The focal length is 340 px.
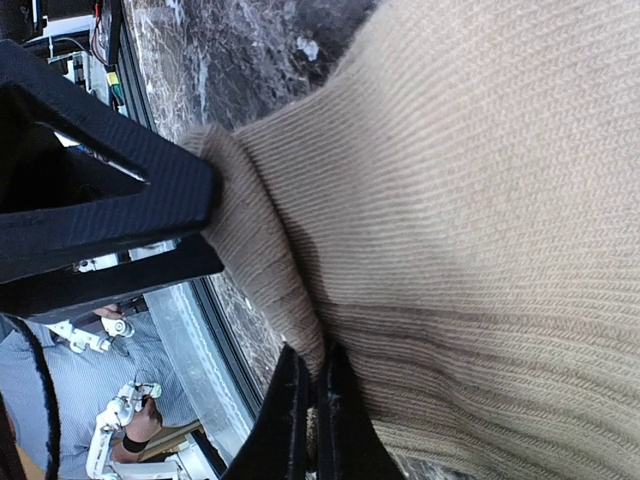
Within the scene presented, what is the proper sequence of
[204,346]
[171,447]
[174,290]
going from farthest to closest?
[171,447]
[174,290]
[204,346]

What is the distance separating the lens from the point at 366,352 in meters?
0.077

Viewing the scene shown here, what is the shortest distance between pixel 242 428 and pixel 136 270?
205mm

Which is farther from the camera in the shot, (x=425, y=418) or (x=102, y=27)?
(x=102, y=27)

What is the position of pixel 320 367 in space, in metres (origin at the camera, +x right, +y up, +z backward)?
(0.002, -0.028, -0.073)

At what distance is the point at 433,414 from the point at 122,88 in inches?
13.10

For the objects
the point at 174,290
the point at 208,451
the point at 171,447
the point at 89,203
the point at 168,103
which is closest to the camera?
the point at 89,203

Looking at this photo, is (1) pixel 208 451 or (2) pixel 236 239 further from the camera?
(1) pixel 208 451

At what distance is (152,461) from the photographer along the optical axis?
30.02 inches

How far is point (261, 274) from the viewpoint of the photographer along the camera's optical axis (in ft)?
0.249

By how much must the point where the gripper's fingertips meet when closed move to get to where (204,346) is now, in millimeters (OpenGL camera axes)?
(-80, -50, -161)

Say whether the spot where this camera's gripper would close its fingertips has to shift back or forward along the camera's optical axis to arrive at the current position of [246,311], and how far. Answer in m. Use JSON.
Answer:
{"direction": "forward", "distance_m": 0.066}

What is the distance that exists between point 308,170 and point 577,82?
0.173ft

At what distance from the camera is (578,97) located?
0.030 m

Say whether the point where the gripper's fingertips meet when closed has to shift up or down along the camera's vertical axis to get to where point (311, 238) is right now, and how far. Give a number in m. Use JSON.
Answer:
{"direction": "up", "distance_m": 0.030}

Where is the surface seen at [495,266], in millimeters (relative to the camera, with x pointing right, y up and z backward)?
(28, -4, -46)

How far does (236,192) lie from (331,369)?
44mm

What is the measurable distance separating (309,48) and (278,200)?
0.117 feet

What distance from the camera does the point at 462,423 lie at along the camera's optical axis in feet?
0.198

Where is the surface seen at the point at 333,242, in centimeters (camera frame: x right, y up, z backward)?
(0.5, 0.0, -7.2)

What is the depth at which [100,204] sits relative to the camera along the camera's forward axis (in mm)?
62

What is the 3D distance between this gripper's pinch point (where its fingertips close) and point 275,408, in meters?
0.028

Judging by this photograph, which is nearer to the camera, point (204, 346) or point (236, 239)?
point (236, 239)

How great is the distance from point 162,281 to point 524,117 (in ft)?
0.315

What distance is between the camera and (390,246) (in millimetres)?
61

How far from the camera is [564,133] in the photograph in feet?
0.107

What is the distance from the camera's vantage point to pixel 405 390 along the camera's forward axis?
0.232 feet
